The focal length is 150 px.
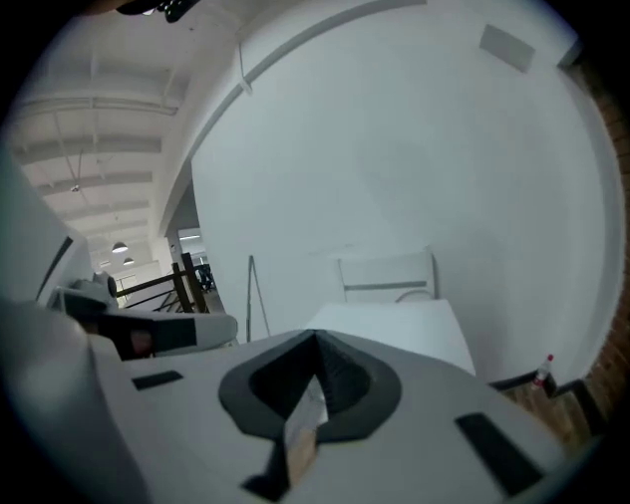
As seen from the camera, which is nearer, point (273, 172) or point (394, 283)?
point (394, 283)

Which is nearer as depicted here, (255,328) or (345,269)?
(345,269)

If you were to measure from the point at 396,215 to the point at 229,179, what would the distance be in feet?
3.383

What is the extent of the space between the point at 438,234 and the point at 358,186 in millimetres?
322

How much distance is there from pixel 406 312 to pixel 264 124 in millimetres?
1093

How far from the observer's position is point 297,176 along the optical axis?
2.091 feet

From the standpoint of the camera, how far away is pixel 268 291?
2.905ft

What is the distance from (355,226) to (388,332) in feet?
1.225

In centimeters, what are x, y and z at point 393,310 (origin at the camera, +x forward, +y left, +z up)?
(43.6, -25.3, -19.0)

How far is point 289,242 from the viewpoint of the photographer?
2.401ft

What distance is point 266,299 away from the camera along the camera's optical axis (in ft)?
2.990

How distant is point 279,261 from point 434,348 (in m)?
0.728

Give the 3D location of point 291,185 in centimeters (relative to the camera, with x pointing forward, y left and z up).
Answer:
(66.2, 10.9, 30.9)

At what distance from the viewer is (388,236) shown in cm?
49.5

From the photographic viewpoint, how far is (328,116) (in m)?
0.498

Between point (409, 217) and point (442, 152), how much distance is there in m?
0.248

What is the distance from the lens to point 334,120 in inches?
19.34

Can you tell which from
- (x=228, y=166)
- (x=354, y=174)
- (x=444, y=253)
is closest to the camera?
(x=444, y=253)

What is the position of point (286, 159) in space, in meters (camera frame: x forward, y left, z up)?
(0.646, 0.136, 0.440)

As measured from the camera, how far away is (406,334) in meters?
0.317

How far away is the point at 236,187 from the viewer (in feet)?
2.855

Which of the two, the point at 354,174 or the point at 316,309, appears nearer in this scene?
the point at 354,174

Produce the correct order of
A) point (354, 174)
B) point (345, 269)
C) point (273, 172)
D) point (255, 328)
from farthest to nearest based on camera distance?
point (255, 328), point (273, 172), point (345, 269), point (354, 174)
